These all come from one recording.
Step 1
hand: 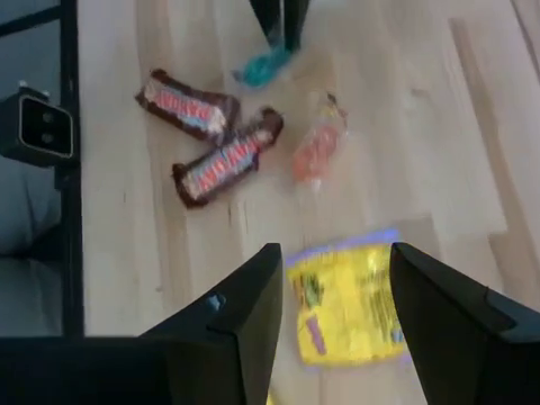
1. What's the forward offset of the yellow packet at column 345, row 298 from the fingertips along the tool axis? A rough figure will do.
Approximately 10 centimeters
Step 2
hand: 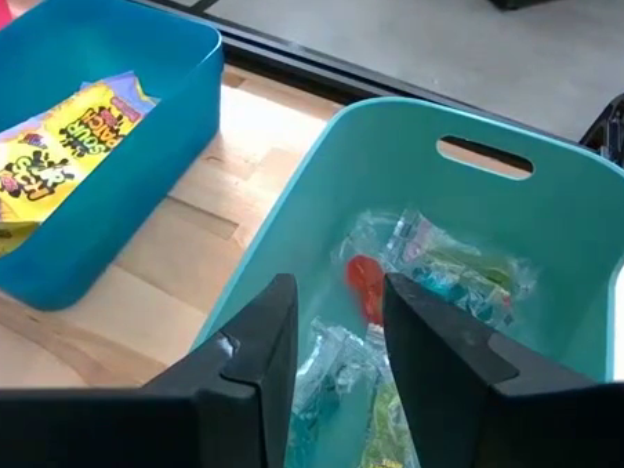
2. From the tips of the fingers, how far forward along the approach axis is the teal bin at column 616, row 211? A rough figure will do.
Approximately 9 centimeters
